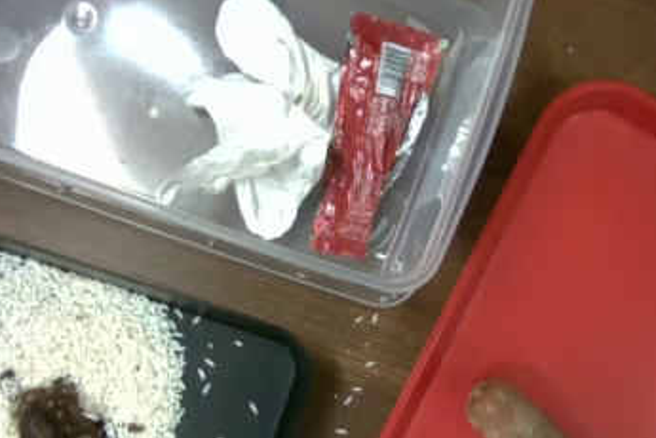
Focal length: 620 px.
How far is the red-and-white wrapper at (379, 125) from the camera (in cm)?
34.9
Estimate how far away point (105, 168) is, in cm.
33.7
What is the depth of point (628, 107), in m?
0.375
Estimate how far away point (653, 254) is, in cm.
37.9
